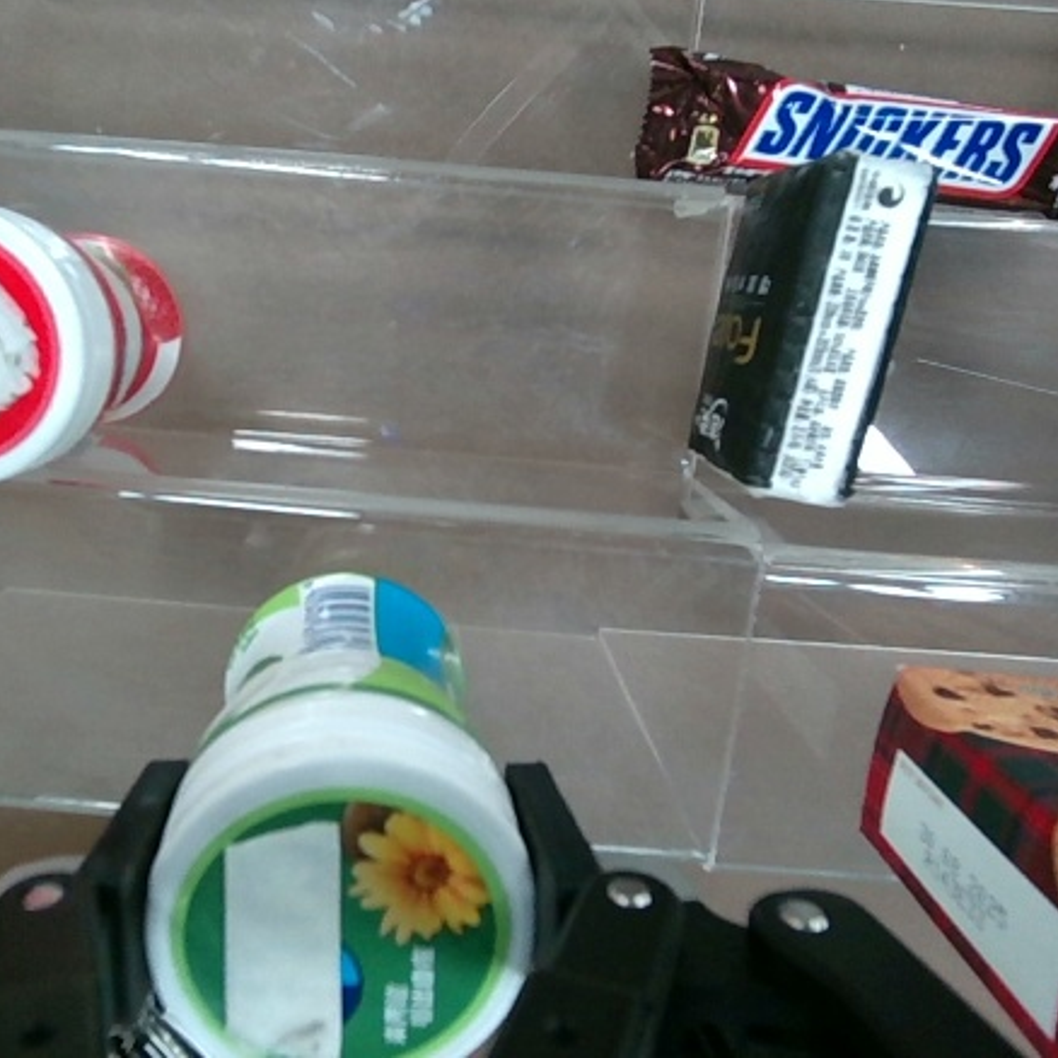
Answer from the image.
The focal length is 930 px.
The sunflower is approximately 18 mm in width.
